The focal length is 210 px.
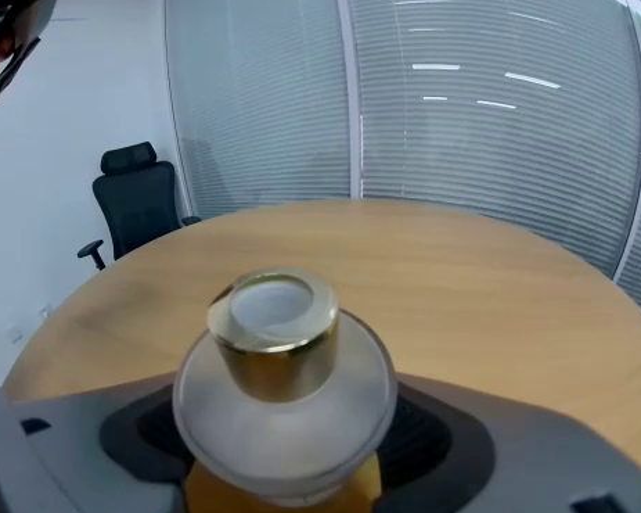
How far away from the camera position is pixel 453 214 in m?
0.559

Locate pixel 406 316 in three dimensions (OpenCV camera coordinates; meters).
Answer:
(0.078, 0.053, 0.181)

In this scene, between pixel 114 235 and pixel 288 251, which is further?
pixel 114 235

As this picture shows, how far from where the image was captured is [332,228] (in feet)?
1.398

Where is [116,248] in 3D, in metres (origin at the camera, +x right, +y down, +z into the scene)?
(-1.222, -0.064, 0.909)

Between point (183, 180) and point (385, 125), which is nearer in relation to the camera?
point (385, 125)

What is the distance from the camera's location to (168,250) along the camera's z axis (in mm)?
336

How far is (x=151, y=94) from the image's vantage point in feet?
3.018

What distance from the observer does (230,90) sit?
30.84 inches

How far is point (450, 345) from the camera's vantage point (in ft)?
0.482

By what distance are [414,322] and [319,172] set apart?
760 millimetres

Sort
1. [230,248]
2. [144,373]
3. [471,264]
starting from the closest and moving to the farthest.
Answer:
[144,373], [471,264], [230,248]

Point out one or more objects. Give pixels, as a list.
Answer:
- gold cap (278,322)

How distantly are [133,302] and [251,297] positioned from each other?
0.740 feet

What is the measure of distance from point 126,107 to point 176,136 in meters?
0.431

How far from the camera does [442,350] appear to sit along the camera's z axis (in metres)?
0.144

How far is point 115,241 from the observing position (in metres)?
0.898

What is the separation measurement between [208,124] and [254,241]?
98.5 cm
